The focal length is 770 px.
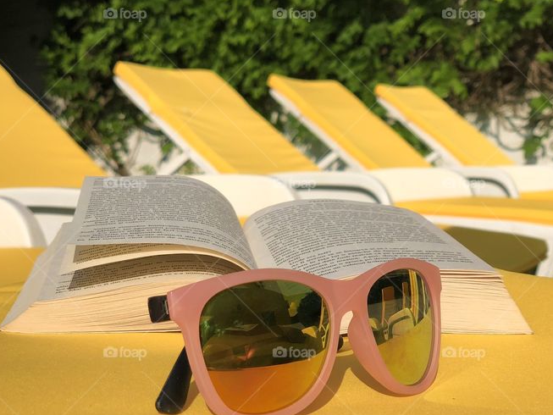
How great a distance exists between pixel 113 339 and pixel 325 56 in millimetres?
5377

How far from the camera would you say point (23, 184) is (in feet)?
7.52

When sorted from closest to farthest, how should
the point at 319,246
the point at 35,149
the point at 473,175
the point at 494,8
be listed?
1. the point at 319,246
2. the point at 35,149
3. the point at 473,175
4. the point at 494,8

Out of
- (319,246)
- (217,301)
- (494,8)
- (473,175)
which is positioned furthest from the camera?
(494,8)

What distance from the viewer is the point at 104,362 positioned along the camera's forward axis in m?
0.76

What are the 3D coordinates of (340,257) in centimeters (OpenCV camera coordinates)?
(8, 6, 92)

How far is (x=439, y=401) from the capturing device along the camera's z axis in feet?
2.24

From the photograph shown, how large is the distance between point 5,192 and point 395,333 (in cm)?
140

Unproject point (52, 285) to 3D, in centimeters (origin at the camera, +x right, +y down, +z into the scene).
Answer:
(-27, 9, 93)

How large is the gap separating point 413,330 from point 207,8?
550 centimetres

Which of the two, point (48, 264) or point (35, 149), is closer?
point (48, 264)

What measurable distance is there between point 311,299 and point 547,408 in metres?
0.22

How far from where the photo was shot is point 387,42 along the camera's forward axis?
6010 millimetres

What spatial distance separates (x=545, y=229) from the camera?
2.17 metres

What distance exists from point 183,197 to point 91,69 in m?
5.19

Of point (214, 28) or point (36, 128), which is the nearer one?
point (36, 128)

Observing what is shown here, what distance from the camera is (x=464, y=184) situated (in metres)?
3.14

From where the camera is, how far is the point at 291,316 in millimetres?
672

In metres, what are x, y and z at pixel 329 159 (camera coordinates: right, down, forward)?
(0.28, -0.26, 4.13)

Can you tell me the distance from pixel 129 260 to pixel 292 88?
3.39 meters

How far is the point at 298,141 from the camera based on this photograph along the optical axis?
629 centimetres

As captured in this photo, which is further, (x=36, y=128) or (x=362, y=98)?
(x=362, y=98)

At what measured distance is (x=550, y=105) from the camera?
588 centimetres
